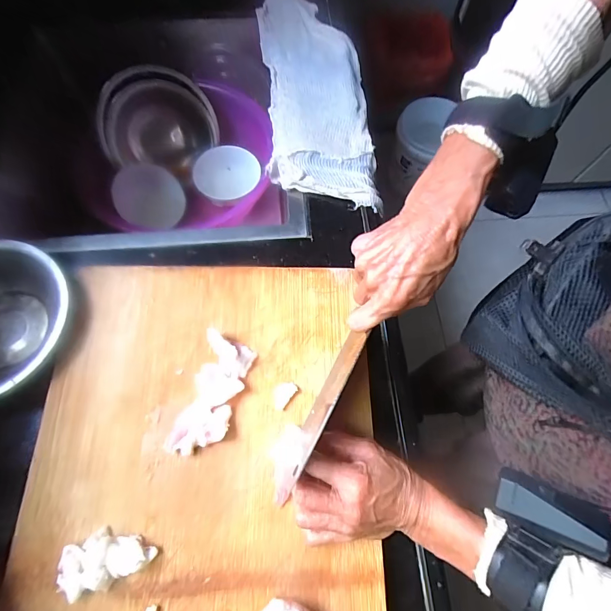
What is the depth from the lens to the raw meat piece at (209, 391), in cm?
36.2
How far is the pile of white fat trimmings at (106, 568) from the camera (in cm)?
31.2
